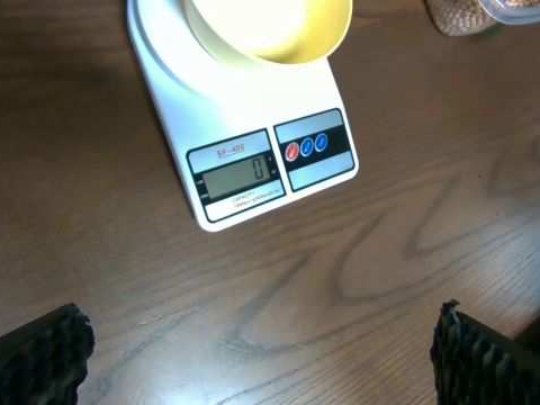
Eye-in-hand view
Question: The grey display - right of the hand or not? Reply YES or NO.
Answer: NO

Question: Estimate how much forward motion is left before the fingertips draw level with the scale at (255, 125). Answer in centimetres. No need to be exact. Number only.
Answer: 21

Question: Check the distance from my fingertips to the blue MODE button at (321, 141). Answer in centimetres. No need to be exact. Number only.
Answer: 23

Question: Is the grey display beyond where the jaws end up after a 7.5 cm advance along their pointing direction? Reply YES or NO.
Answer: YES

